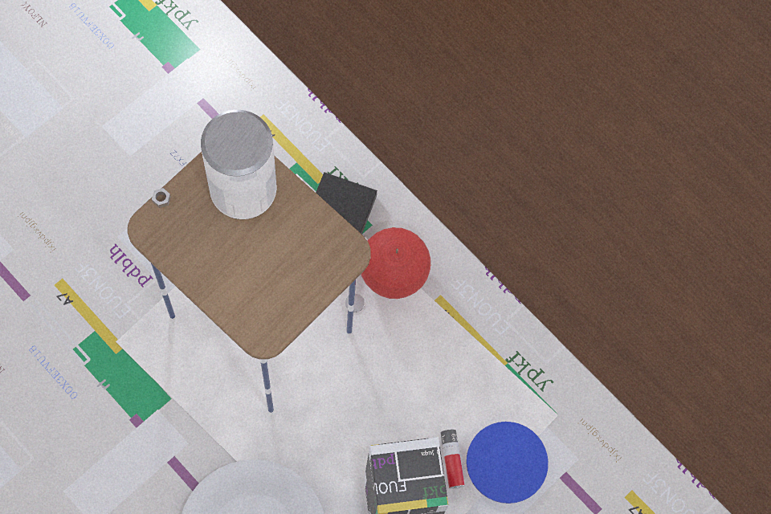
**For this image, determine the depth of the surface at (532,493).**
1.63 meters

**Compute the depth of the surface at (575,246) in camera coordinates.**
2.53 meters

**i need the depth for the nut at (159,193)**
1.41 meters

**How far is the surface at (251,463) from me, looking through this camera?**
1.61 meters

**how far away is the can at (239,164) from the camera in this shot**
1.30 meters

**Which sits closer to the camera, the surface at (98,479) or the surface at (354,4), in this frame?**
the surface at (98,479)

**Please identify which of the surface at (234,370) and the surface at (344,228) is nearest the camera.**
the surface at (344,228)

